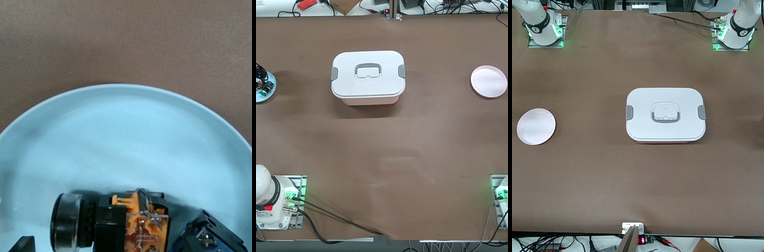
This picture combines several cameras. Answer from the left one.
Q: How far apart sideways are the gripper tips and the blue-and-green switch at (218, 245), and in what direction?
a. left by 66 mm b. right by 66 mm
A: b
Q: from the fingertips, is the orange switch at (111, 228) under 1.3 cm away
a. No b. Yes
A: a
